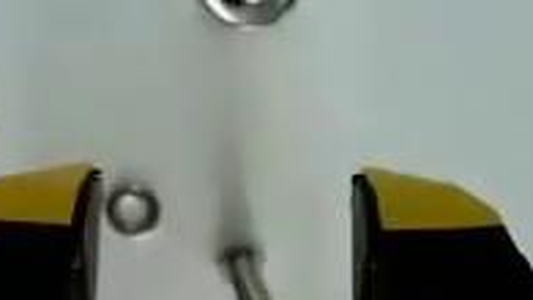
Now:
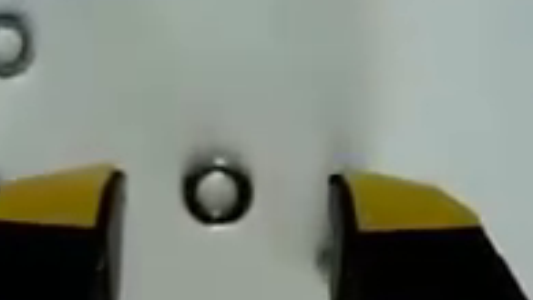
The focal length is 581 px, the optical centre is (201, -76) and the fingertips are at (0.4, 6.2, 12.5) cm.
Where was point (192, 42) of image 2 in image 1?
[107, 98]
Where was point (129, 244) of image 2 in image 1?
[101, 244]
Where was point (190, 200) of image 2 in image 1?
[111, 215]
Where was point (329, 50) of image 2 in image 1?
[214, 100]
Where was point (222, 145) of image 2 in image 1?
[137, 176]
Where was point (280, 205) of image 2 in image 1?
[184, 225]
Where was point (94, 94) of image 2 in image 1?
[36, 138]
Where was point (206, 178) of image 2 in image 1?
[122, 199]
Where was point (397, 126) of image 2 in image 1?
[274, 158]
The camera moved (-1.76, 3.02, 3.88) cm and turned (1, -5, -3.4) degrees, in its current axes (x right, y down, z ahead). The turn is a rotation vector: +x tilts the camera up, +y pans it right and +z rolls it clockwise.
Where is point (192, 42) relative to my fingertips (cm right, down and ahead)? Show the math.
Match in image 1: (107, 98)
Lens distortion: too large to triangulate
Estimated depth ≈ 16.0 cm
Right of the camera = (x - centre x) · depth / focal length = (192 - 201) · 16.0 / 581 = -0.2 cm
Down from the camera = (y - centre y) · depth / focal length = (42 - (-76)) · 16.0 / 581 = 3.2 cm
Offset = (right, down, depth) - fingertips = (-0.2, 3.2, 16.0) - (0.4, 6.2, 12.5) = (-0.6, -3.0, 3.5) cm
Between the fingers? no
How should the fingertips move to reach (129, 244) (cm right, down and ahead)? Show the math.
Match in image 1: (101, 244)
Lens distortion: too large to triangulate
Estimated depth ≈ 14.1 cm
Right of the camera ≈ -2.0 cm
Down from the camera ≈ 8.8 cm
Offset = (right, down, depth) - fingertips = (-2.0, 8.8, 14.1) - (0.4, 6.2, 12.5) = (-2.4, 2.6, 1.6) cm
Between the fingers? no
